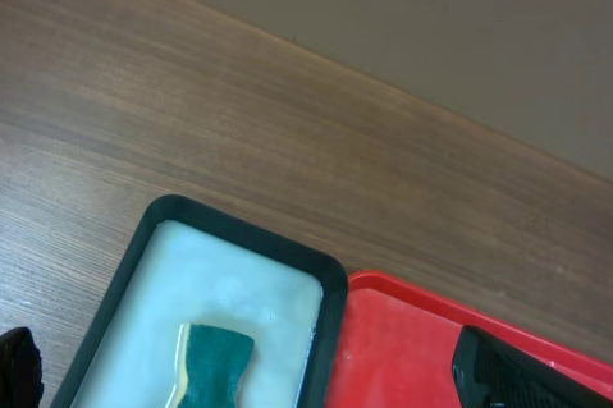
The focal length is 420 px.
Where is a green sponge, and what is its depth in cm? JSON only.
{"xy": [214, 354], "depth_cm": 32.4}
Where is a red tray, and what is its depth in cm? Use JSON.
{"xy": [393, 394], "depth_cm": 36.8}
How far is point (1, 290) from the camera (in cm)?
33.4
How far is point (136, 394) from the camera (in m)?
0.323
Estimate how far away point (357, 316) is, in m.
0.393
